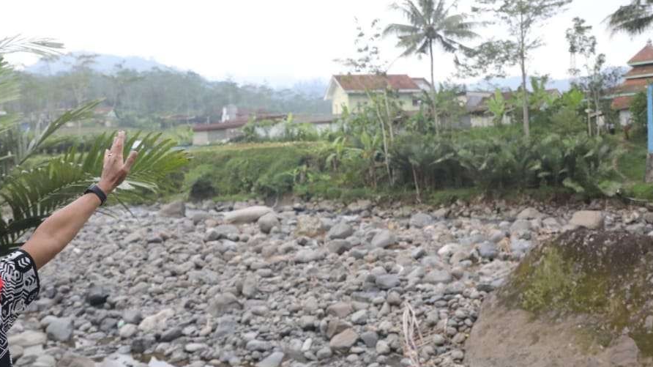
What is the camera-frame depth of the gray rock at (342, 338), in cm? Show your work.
Edge pixels: (331, 348), (357, 333)
Actual size across the line of sight ≈ 36.7 cm
Size in the image = sqrt((357 - 331)^2 + (348 - 333)^2) = 30 px
Focal length ≈ 640 px
Distance = focal length * actual size / size in the image = 640 * 36.7 / 30 = 782.9 cm
